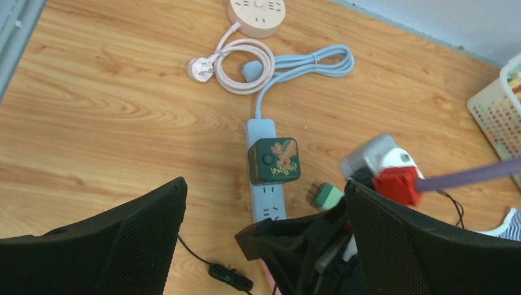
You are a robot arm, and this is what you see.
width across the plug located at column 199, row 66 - 0.04 meters.
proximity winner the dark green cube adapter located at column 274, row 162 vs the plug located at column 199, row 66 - The dark green cube adapter.
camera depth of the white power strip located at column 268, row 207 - 0.38 meters.
